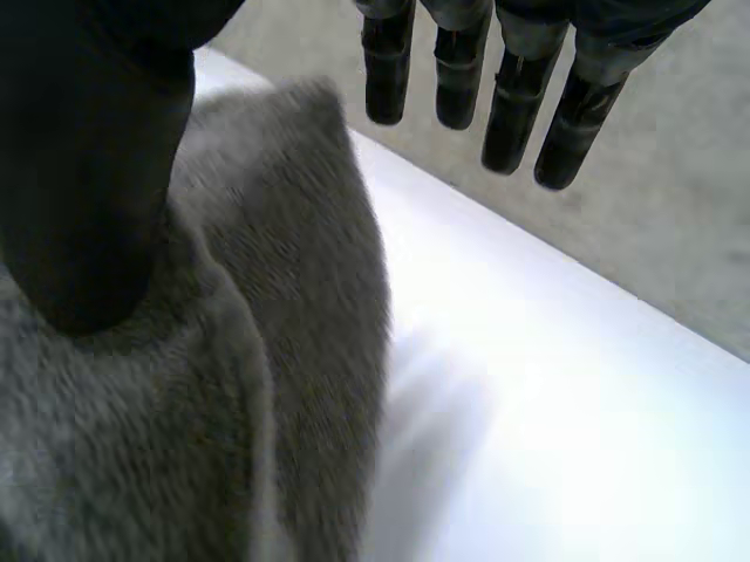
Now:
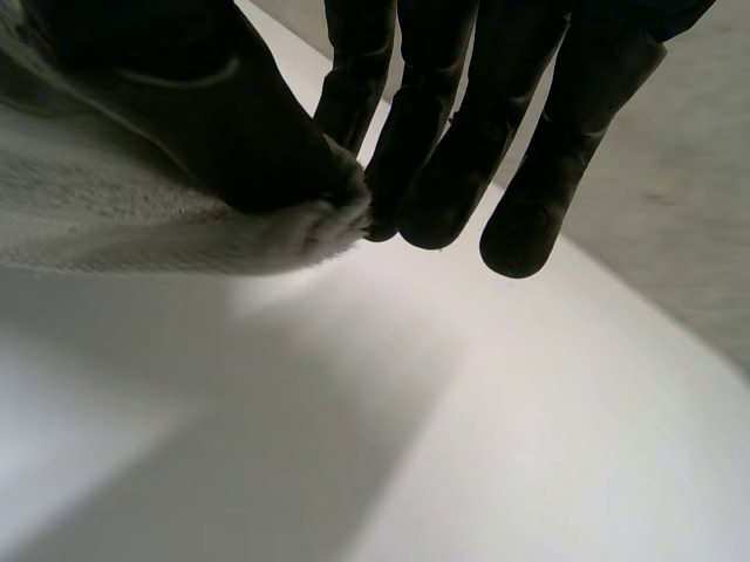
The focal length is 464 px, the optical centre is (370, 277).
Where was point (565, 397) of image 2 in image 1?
[690, 496]
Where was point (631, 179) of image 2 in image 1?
[711, 241]
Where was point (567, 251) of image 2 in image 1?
[653, 318]
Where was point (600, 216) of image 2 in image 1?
[683, 278]
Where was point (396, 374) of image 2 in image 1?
[517, 489]
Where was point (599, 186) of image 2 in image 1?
[677, 250]
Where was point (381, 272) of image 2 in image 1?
[481, 376]
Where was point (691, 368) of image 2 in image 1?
out of view
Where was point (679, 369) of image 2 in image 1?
out of view
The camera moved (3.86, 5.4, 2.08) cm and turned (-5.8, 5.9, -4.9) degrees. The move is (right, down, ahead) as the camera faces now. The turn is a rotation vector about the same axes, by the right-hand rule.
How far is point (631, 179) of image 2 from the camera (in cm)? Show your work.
Match in image 1: (711, 241)
Lens distortion: small
Corrected for the turn = (711, 241) rotated by (5.8, -5.9, 4.9) degrees = (649, 223)
Parallax in y = 223 - 179 = 44 px
Pixels from centre = 223 - 277 = -54 px
Depth = (focal length * move down - pixels from centre * move ahead) / parallax = (464 * 5.4 - (-54) * 2.08) / 44 = (2505.6 - (-112.32)) / 44 = 2617.92 / 44 = 59.5 cm
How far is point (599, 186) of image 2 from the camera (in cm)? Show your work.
Match in image 1: (677, 250)
Lens distortion: small
Corrected for the turn = (677, 250) rotated by (5.8, -5.9, 4.9) degrees = (618, 229)
Parallax in y = 229 - 186 = 43 px
Pixels from centre = 229 - 277 = -48 px
Depth = (focal length * move down - pixels from centre * move ahead) / parallax = (464 * 5.4 - (-48) * 2.08) / 43 = (2505.6 - (-99.84)) / 43 = 2605.44 / 43 = 60.6 cm
